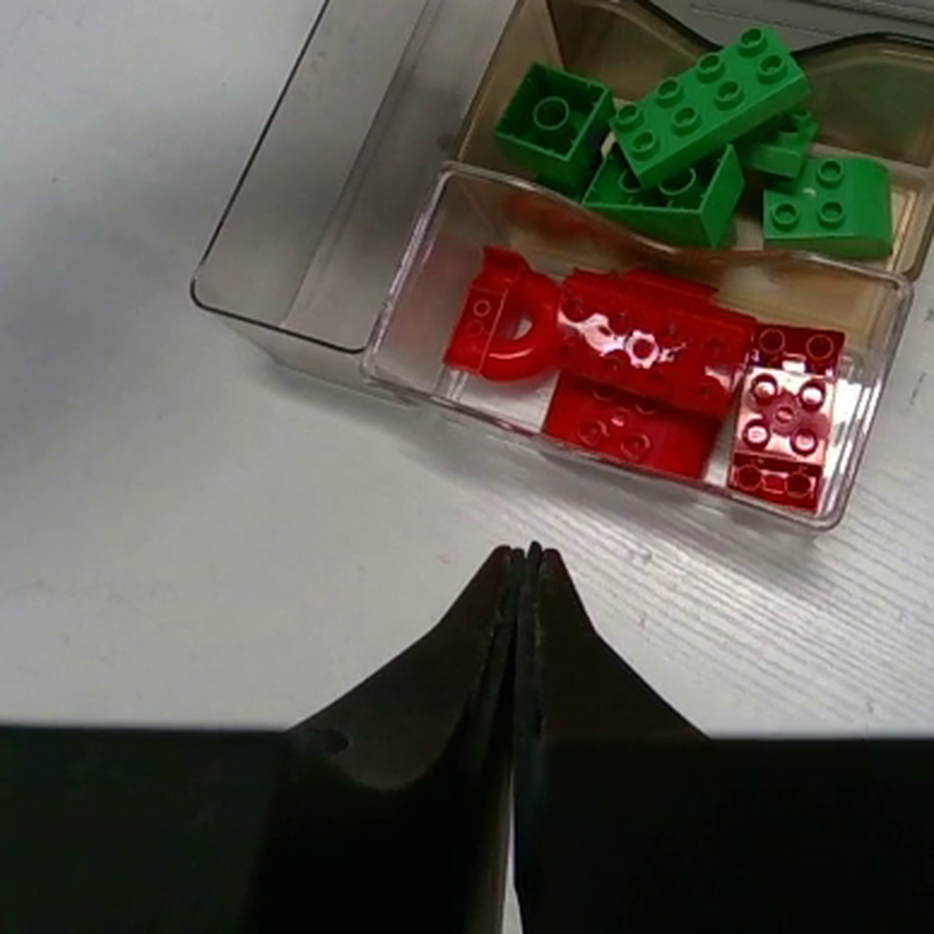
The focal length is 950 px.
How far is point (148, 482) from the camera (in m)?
0.387
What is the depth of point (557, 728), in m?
0.080
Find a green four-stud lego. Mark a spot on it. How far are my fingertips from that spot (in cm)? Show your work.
Where the fingertips would meet: at (526, 571), depth ≈ 14.9 cm
Green four-stud lego: at (552, 128), depth ≈ 32.7 cm
Ahead = object depth - fingertip depth = 32.7 - 14.9 = 17.8 cm
Right of the fingertips ≈ 0.1 cm
Down from the fingertips ≈ -13.4 cm
Distance = sqrt(ahead^2 + right^2 + down^2) = sqrt(17.8^2 + 0.1^2 + (-13.4)^2) = 22.3 cm
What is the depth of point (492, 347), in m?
0.351
